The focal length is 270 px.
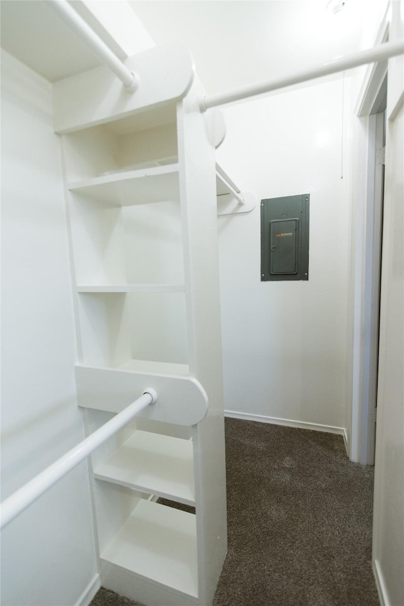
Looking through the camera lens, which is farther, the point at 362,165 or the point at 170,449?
the point at 362,165

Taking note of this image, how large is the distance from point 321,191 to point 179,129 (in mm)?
1533

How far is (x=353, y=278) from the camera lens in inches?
69.5

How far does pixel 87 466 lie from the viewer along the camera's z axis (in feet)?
3.77

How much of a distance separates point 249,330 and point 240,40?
1.92 meters

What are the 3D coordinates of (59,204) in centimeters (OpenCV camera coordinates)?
(-54, -37, 103)

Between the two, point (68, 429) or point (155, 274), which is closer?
point (68, 429)

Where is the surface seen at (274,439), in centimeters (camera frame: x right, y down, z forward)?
(58, 109, 216)

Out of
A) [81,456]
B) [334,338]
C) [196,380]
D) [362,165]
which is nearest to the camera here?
[81,456]

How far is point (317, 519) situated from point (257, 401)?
101cm

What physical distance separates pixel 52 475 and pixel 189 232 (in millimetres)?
761

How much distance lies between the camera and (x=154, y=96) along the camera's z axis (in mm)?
854

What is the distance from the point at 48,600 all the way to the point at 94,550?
9.4 inches

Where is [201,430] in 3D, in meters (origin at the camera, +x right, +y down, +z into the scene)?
(0.00, 0.47, 1.01)

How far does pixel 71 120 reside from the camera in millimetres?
964

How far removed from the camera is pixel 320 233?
2.07 metres

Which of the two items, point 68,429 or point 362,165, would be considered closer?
point 68,429

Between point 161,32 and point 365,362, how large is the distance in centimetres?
224

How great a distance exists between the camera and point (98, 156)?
120 centimetres

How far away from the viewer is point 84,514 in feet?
3.71

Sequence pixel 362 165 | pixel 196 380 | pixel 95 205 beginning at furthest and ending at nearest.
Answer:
pixel 362 165 > pixel 95 205 > pixel 196 380

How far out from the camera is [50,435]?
3.24ft

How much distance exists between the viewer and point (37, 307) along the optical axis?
0.94 m
